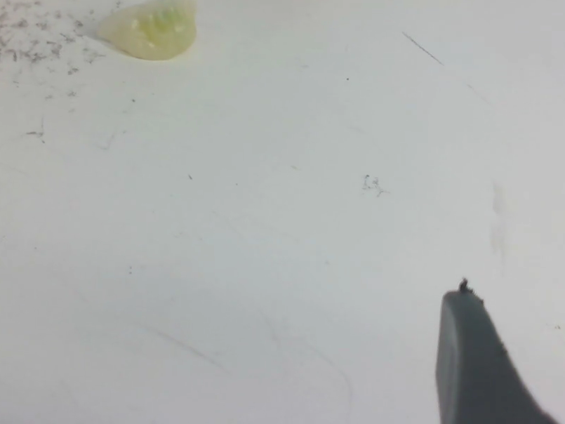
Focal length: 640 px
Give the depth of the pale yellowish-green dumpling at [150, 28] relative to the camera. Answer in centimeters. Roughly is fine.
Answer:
Around 35 cm.
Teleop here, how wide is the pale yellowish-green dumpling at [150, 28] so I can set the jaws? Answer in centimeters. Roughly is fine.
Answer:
That'd be about 3 cm.
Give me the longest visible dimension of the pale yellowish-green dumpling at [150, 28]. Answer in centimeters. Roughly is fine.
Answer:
It comes to about 5 cm.
